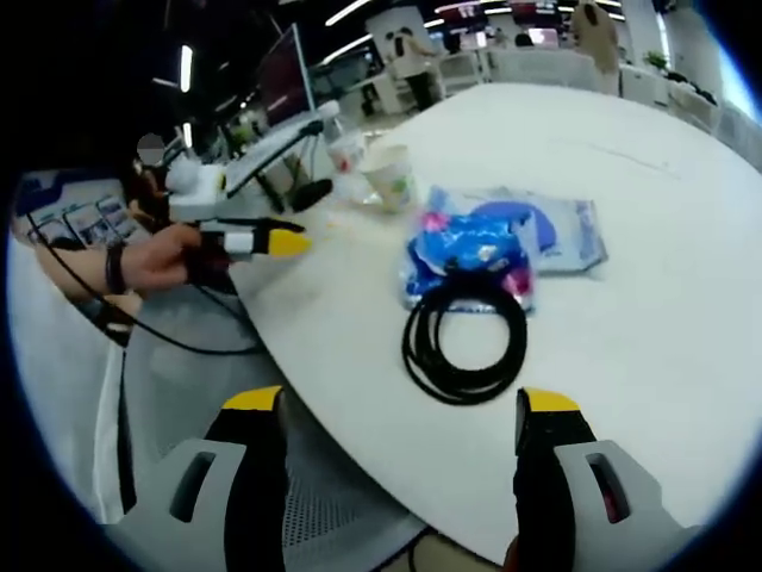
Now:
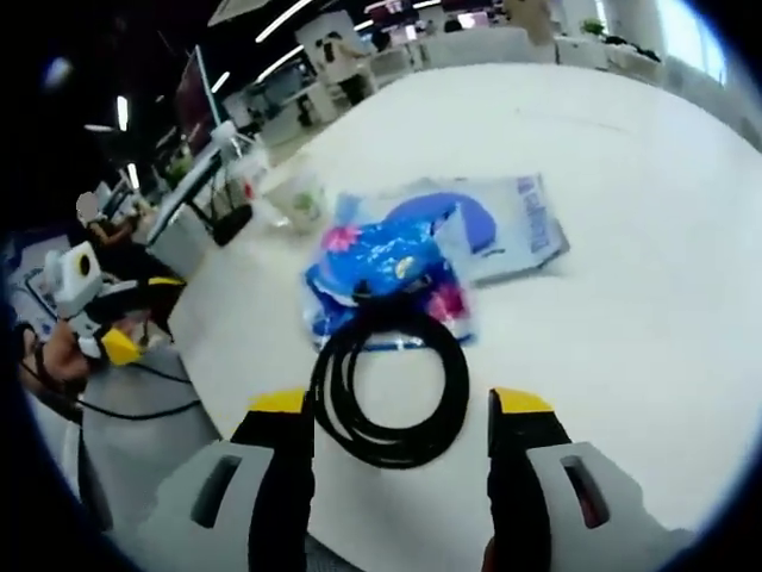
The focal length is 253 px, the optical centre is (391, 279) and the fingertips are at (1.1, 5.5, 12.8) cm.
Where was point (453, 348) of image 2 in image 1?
[518, 317]
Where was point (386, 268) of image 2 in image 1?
[473, 250]
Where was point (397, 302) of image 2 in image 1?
[479, 276]
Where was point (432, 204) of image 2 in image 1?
[509, 209]
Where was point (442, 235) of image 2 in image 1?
[522, 234]
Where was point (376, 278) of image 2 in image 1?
[465, 256]
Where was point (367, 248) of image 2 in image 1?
[457, 233]
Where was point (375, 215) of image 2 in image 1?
[462, 208]
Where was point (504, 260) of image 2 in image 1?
[560, 260]
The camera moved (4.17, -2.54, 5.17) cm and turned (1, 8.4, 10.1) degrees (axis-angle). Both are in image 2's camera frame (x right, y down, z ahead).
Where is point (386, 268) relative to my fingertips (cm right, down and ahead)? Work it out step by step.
Same point in image 1: (473, 250)
Lens distortion: too large to triangulate
Depth ~ 19.3 cm
Right of the camera = (x - centre x) * depth / focal length = (386 - 391) * 19.3 / 253 = -0.4 cm
Down from the camera = (y - centre y) * depth / focal length = (268 - 279) * 19.3 / 253 = -0.8 cm
Offset = (right, down, depth) - fingertips = (-0.4, -0.8, 19.3) - (1.1, 5.5, 12.8) = (-1.5, -6.3, 6.5) cm
Is that point where the fingertips would close? no
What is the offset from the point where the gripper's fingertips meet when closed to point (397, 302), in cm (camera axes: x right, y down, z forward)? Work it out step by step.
Same point in image 1: (479, 276)
Lens distortion: too large to triangulate
Depth ~ 16.9 cm
Right of the camera = (x - centre x) * depth / focal length = (397 - 391) * 16.9 / 253 = 0.4 cm
Down from the camera = (y - centre y) * depth / focal length = (302 - 279) * 16.9 / 253 = 1.5 cm
Offset = (right, down, depth) - fingertips = (0.4, 1.5, 16.9) - (1.1, 5.5, 12.8) = (-0.7, -4.0, 4.1) cm
Is that point where the fingertips would close? no
